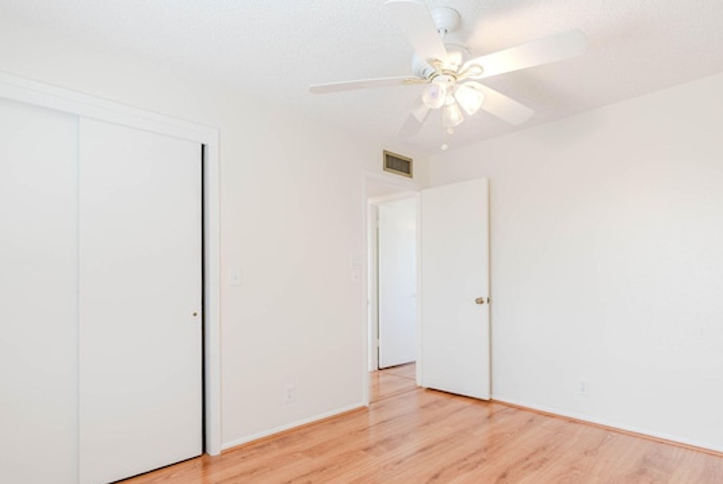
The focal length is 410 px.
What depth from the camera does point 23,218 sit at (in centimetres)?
217

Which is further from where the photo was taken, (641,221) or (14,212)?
(641,221)

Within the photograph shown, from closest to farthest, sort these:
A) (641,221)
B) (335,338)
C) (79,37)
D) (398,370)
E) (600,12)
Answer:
(600,12) → (79,37) → (641,221) → (335,338) → (398,370)

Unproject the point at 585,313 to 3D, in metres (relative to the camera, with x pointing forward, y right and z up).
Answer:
(3.04, 1.75, -0.56)

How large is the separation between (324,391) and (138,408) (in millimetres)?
1319

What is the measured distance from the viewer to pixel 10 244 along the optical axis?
2.13 meters

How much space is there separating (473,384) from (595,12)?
116 inches

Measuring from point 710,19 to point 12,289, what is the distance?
3691 millimetres

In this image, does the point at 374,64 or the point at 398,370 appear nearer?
the point at 374,64

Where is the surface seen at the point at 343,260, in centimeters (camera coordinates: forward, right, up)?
(347, -14, -17)

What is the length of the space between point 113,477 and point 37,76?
214 cm

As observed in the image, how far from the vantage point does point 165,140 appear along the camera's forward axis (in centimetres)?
260

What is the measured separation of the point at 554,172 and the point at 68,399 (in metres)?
3.59

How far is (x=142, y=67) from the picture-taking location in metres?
2.52

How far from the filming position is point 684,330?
255 cm

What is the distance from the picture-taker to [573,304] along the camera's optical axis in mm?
3110

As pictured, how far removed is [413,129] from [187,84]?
1.47 metres

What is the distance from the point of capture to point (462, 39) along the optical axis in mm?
2168

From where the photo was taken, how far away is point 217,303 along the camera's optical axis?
2.70 meters

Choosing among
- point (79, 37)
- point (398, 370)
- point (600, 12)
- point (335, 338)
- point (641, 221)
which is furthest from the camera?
point (398, 370)

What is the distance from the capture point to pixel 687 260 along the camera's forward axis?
2.56 m

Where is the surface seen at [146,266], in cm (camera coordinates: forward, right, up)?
(248, -125, -15)

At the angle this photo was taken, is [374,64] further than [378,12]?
Yes
